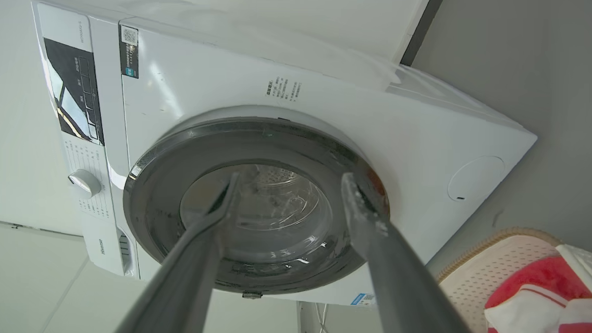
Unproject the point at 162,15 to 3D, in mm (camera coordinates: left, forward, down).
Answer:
(220, 400, -250)

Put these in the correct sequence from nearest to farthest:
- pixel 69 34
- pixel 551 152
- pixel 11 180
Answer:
pixel 69 34 < pixel 551 152 < pixel 11 180

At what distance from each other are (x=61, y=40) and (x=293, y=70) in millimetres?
321

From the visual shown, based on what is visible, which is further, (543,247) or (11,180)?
(11,180)

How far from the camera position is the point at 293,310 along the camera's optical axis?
4.763 feet

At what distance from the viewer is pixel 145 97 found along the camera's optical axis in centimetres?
36.6

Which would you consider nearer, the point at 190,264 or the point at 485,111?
the point at 190,264

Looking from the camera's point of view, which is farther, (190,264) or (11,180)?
(11,180)

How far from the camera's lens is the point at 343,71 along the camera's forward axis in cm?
42.3

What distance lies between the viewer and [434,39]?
84.1 cm

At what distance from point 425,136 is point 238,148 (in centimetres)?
31.8

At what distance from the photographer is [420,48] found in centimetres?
91.4

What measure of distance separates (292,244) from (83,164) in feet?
1.50

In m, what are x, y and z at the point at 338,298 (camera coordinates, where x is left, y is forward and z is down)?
(-0.123, 0.731, 0.385)

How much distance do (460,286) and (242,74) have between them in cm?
53.2

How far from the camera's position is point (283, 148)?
14.94 inches

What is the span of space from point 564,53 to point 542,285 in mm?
422

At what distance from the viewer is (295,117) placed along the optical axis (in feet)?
1.22

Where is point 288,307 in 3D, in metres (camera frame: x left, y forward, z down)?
(0.044, 1.457, 0.828)

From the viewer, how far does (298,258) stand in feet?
1.95

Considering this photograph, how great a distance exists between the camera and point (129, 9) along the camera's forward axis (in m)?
0.37

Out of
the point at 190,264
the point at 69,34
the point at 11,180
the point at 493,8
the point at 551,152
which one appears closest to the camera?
the point at 190,264

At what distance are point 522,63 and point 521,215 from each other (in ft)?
1.07
